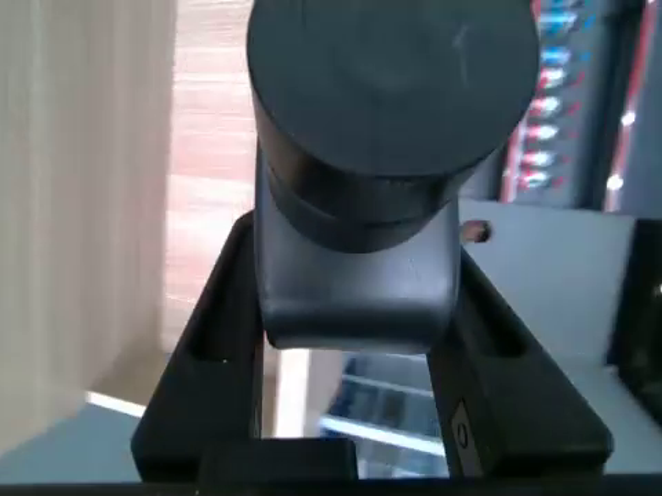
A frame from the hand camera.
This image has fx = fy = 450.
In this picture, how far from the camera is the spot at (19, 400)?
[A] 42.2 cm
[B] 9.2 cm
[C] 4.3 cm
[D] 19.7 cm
A
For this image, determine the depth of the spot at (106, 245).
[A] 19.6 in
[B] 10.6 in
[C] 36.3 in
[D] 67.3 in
A
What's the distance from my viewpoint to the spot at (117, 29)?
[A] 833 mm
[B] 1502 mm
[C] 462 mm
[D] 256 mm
C
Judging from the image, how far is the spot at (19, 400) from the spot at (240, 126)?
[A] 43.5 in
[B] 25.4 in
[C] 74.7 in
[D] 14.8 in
D
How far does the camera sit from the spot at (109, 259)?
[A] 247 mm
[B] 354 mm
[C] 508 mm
C
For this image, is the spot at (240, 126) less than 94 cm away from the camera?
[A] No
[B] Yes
B
